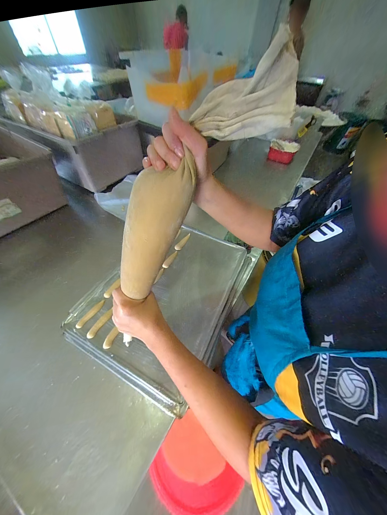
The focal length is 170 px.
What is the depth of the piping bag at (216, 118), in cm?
24.9
